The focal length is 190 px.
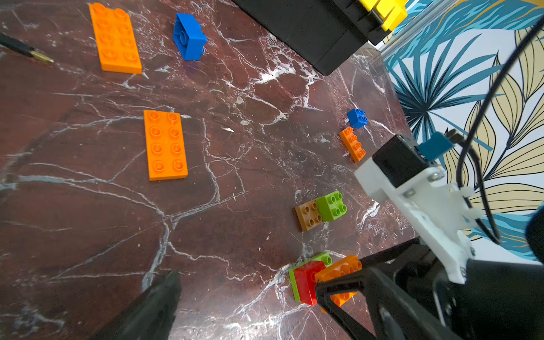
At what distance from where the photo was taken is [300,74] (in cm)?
36.6

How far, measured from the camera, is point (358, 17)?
299mm

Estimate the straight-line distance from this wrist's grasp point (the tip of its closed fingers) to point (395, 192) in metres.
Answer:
0.11

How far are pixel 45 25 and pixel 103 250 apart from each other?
19.1cm

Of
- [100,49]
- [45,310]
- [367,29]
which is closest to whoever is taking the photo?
[45,310]

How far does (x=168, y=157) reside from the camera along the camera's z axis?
0.589 feet

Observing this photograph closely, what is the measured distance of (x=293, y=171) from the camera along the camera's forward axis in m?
0.28

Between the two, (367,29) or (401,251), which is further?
(367,29)

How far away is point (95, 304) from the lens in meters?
0.13

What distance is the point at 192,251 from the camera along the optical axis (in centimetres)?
17.5

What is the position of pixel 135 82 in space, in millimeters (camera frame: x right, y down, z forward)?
(-138, -84, 194)

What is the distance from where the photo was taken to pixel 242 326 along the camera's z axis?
17.8 centimetres

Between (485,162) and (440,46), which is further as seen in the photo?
(440,46)

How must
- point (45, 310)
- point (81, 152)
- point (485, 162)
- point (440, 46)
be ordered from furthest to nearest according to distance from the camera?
point (440, 46) → point (485, 162) → point (81, 152) → point (45, 310)

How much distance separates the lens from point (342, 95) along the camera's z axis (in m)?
0.44

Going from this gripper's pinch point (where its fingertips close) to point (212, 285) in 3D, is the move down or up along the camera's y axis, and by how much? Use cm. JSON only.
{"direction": "down", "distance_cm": 4.9}

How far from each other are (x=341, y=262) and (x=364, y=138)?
307 millimetres

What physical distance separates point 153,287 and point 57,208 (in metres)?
0.12

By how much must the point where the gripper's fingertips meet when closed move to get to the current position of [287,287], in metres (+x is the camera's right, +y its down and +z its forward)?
(0.018, 0.074, 0.120)

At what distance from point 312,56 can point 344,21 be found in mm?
77

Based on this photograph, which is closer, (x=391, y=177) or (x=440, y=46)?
(x=391, y=177)

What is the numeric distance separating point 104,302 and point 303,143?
0.28 m

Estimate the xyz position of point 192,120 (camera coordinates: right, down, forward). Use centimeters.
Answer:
(-8.9, -5.2, 21.5)

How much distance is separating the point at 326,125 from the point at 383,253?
9.06 inches

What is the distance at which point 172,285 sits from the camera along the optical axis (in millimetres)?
88

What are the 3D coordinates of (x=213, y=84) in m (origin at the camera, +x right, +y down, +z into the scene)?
(-0.074, -0.104, 0.247)

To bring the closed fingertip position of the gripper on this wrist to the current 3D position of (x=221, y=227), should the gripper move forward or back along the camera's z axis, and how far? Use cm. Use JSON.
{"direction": "forward", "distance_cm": 10.1}
